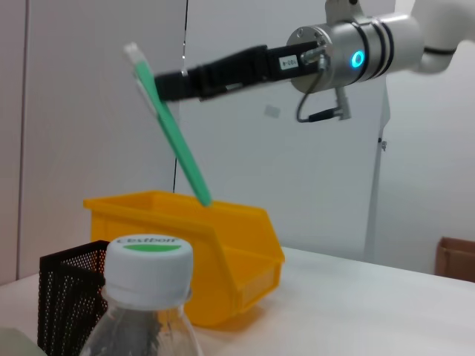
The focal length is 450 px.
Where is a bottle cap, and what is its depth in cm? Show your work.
Location: (147, 267)
Endpoints: (105, 272), (191, 272)
Size in pixels = 191 - 105 = 86 px
Real size: about 3.1 cm
Distance = focal length * real size / size in pixels = 450 * 3.1 / 86 = 16.2 cm
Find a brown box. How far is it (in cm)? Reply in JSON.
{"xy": [456, 254], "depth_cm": 210.7}
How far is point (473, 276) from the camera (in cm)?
208.8
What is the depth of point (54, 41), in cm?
60.7
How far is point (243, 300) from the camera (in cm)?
47.8
